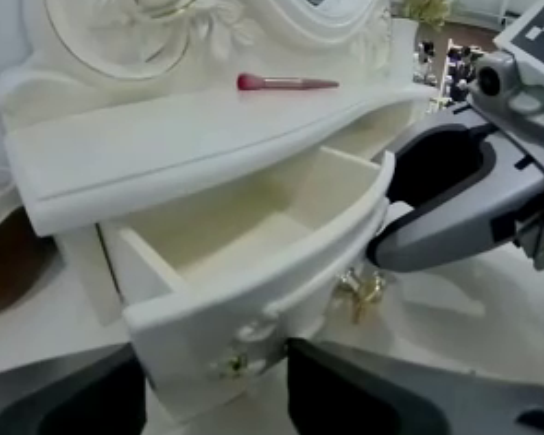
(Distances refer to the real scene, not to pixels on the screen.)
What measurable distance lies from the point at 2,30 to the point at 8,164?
9.6cm

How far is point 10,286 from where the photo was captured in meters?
0.12

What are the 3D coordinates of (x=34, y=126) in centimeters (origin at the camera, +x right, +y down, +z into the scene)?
(-15.0, -6.0, 13.2)

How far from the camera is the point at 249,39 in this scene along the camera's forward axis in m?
0.26

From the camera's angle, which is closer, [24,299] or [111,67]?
[24,299]

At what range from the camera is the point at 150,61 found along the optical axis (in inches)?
7.19

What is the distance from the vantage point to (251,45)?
0.26 m

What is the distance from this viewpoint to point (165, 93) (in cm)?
20.6

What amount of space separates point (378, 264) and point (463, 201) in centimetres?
5.3

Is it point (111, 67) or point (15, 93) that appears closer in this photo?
point (15, 93)

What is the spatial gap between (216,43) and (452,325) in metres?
0.29

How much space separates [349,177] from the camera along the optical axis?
14.4 centimetres

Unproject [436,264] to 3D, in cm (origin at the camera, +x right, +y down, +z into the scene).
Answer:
(8.6, 2.4, 13.9)

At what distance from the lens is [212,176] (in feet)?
0.34

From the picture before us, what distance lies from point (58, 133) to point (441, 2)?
2.718 feet

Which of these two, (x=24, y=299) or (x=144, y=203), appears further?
(x=24, y=299)

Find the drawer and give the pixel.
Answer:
(255,236)

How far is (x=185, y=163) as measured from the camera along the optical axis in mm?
97
